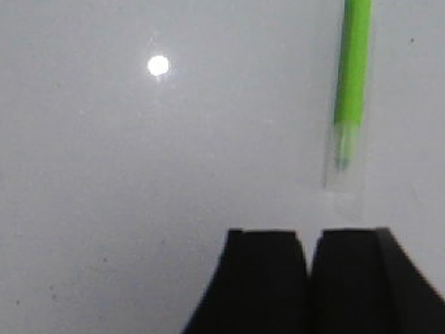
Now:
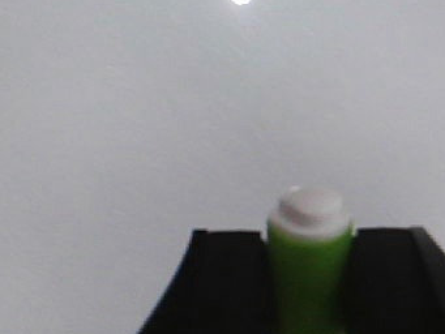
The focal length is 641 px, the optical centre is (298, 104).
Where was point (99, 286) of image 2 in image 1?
[6, 18]
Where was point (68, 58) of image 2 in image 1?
out of view
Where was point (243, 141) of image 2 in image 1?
out of view
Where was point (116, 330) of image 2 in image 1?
[21, 39]
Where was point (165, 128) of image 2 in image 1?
out of view
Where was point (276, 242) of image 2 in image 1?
on the gripper
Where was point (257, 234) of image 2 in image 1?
on the gripper
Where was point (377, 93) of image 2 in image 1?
out of view
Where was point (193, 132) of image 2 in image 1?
out of view
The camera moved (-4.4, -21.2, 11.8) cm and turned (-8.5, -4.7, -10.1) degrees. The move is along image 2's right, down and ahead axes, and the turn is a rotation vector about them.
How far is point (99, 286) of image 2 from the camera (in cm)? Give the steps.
Match in image 1: (6, 18)
Lens distortion: small
Corrected for the turn = (6, 18) rotated by (8.5, 4.7, 10.1) degrees = (86, -123)
Disparity in y = -123 - 286 = -409 px
Pixels from centre = -123 - 104 = -227 px
Depth = (focal length * move down - pixels from centre * move ahead) / disparity = (641 * (-21.2) - (-227) * 11.8) / (-409) = (-13589.2 - (-2678.6)) / (-409) = -10910.6 / (-409) = 26.7 cm
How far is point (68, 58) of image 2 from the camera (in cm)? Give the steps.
Match in image 1: out of view, so can't triangulate
Depth by eye: about 30.3 cm
